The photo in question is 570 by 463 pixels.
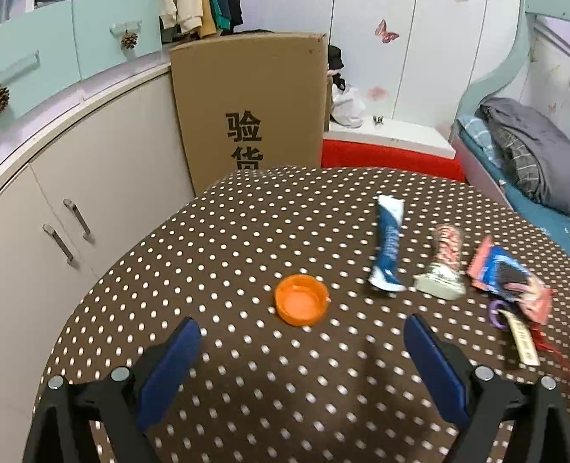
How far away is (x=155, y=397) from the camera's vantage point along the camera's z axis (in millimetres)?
65

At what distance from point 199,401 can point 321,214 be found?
0.17 metres

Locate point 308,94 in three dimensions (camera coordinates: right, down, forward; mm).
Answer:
(58, -376, 646)

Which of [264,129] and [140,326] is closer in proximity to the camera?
[140,326]

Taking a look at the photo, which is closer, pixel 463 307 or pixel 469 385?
pixel 469 385

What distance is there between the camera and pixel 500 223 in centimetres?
21.2

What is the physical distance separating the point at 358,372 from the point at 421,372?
1.87 inches

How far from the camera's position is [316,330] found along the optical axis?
14.5 cm

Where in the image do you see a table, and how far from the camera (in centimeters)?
(256, 238), 19.9 centimeters

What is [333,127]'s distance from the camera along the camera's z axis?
3.683 feet

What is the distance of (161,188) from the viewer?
746 mm

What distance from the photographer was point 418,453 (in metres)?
0.09

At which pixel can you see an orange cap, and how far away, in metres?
(300,299), 0.155 metres

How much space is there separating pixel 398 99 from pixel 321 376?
1479 millimetres

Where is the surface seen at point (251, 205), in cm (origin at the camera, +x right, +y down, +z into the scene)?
(-3.0, -2.3, 22.8)

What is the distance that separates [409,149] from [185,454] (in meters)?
1.28

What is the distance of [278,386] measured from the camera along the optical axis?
121mm

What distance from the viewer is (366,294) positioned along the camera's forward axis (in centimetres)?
16.2

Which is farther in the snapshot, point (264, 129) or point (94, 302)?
point (264, 129)
